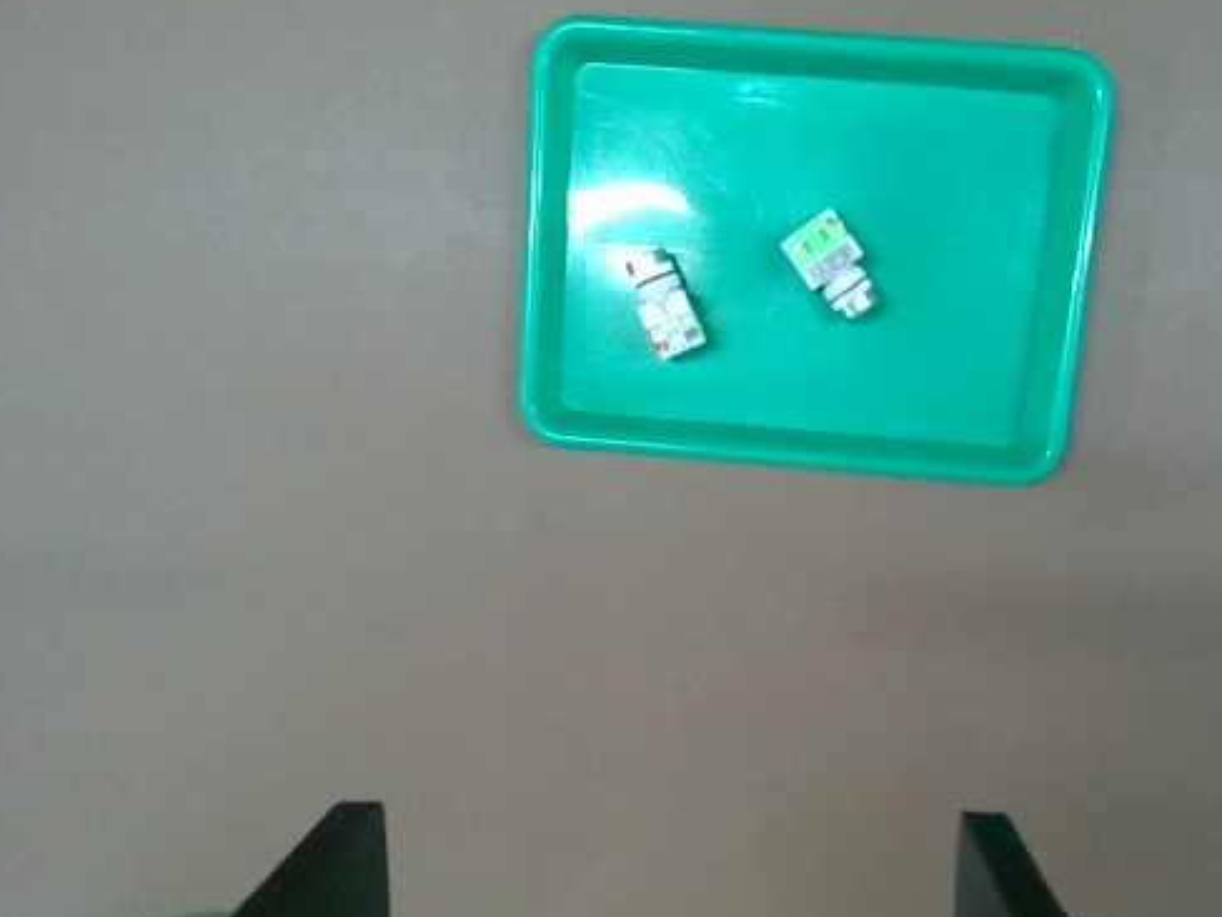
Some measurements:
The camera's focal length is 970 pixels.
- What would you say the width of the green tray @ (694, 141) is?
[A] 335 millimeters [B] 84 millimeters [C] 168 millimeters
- [A]
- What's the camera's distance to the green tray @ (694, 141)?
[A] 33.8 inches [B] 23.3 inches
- [B]
